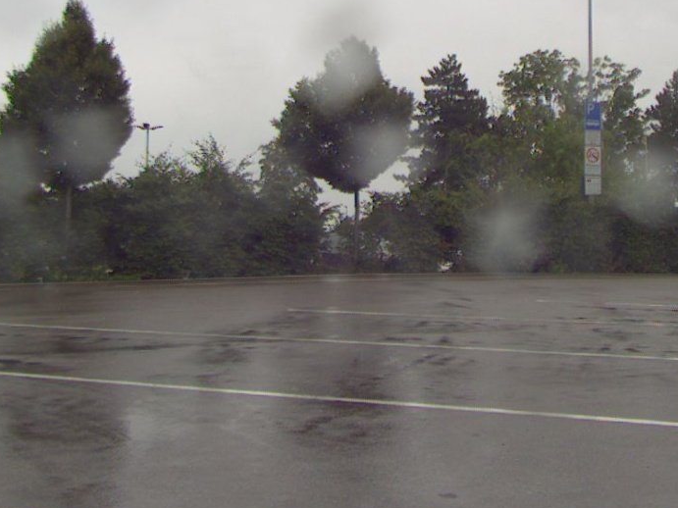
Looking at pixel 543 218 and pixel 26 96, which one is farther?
pixel 543 218

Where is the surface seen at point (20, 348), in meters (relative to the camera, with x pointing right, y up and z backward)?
(-7.40, -2.10, -22.76)

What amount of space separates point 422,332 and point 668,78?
122 ft

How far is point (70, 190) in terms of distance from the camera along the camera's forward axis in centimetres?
2389

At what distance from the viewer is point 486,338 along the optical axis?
1128cm

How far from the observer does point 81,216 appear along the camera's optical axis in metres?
23.2

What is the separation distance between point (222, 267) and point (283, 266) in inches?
63.8

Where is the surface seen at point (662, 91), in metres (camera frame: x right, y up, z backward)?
(18.92, 9.13, -55.71)

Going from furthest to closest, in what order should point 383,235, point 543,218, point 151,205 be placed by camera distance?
point 543,218 → point 383,235 → point 151,205

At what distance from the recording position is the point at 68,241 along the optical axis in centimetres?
2371

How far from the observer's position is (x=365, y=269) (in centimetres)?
2668

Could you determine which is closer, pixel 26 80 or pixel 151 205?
pixel 26 80

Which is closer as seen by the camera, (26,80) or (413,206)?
(26,80)

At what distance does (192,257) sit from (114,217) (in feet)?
7.05

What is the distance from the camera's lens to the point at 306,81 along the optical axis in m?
26.1

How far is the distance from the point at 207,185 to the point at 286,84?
3.89 m

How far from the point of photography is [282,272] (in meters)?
25.3

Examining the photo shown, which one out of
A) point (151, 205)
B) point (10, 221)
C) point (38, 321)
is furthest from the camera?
point (151, 205)

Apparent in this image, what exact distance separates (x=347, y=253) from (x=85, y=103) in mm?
8327

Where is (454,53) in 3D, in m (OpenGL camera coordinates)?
(8.06, 13.42, -66.41)

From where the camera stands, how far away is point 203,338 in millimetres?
24498

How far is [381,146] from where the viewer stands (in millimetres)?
26059

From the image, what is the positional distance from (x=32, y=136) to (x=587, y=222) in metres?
16.3
